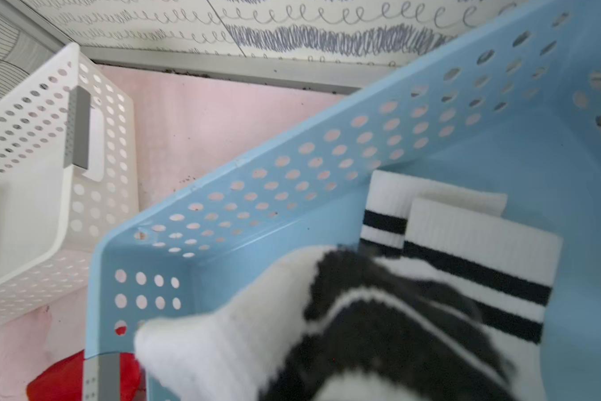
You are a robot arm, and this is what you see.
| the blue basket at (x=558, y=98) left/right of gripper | right |
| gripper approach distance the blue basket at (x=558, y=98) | 4 inches |
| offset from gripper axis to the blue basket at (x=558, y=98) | 6 inches to the right and 2 inches up |
